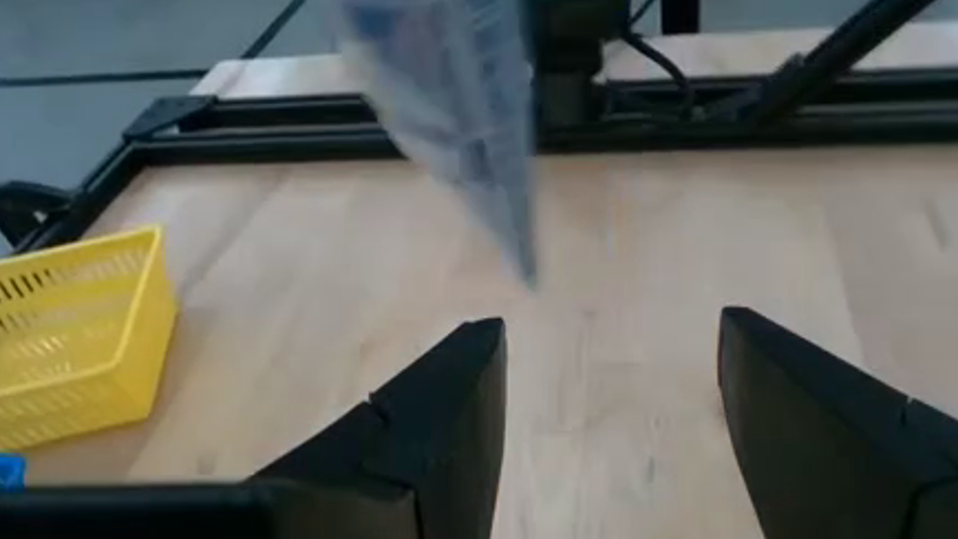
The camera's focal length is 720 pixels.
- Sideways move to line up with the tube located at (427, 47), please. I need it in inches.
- 0.8 inches to the left
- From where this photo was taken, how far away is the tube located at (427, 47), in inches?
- 2.6 inches
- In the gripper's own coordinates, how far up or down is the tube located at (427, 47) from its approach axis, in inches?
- 1.8 inches up
